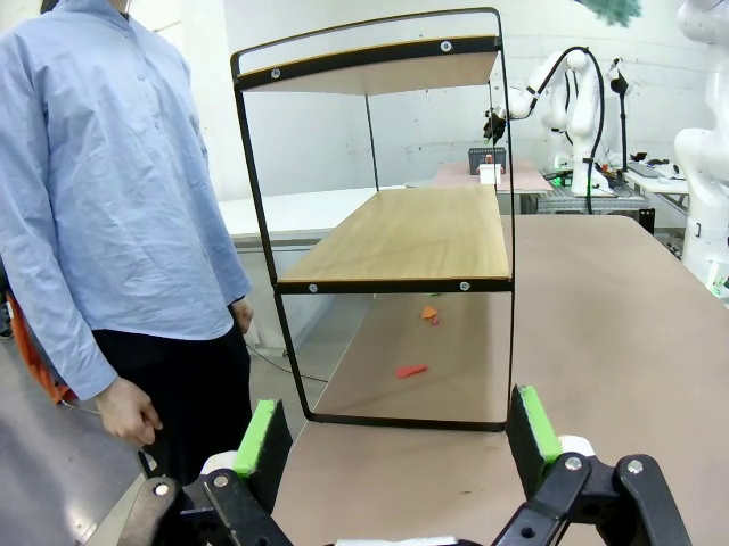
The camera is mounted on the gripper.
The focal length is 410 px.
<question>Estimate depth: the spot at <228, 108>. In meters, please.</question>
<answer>1.729 m.</answer>
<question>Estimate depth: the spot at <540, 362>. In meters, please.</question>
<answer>0.457 m.</answer>
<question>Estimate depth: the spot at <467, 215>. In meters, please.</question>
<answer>0.479 m.</answer>
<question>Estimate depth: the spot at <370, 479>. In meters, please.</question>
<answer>0.337 m.</answer>
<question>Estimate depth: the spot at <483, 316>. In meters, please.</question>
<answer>0.580 m.</answer>
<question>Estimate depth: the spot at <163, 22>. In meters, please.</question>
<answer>2.587 m.</answer>
